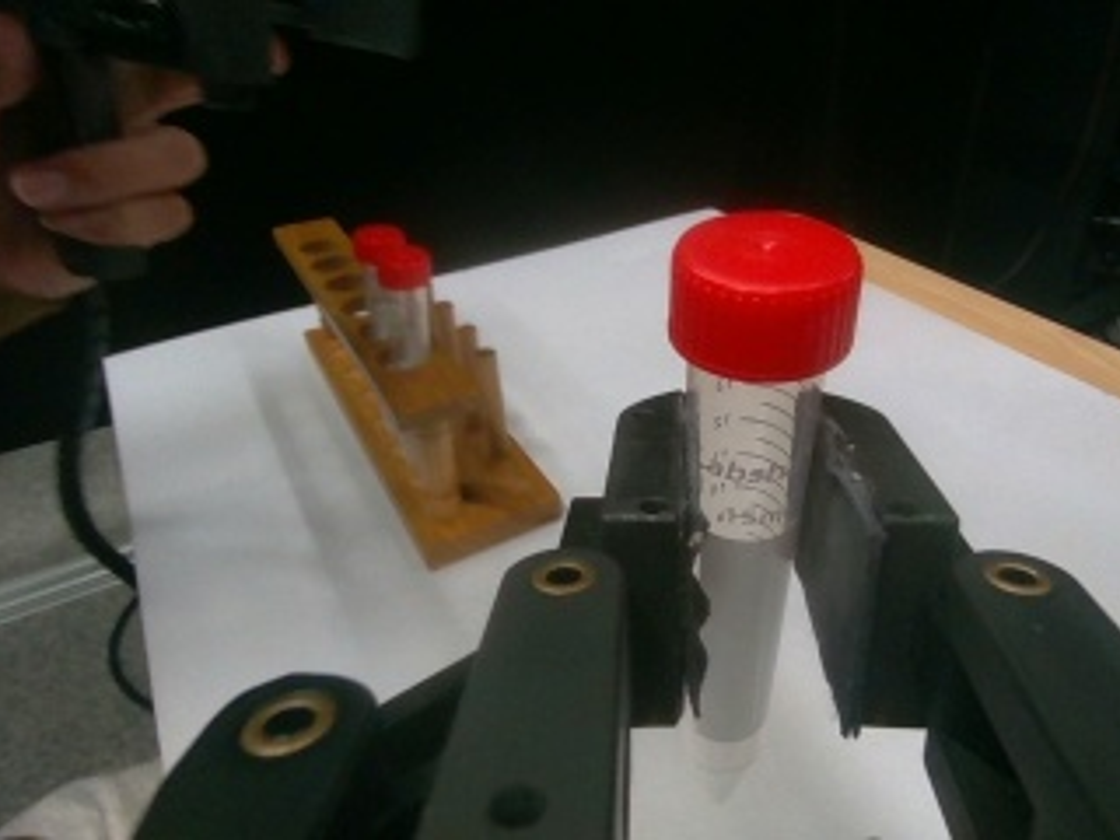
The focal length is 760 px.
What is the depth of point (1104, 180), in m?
1.63
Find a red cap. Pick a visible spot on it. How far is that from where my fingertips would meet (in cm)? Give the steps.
Where the fingertips would meet: pixel (730, 463), depth ≈ 11.2 cm
Red cap: pixel (768, 267), depth ≈ 6.7 cm
Ahead = object depth - fingertip depth = 6.7 - 11.2 = -4.5 cm
Right of the fingertips ≈ 0.0 cm
Down from the fingertips ≈ -2.0 cm
Distance = sqrt(ahead^2 + right^2 + down^2) = sqrt((-4.5)^2 + 0.0^2 + (-2.0)^2) = 4.9 cm
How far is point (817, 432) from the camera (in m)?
0.09
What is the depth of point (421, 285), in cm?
30.4
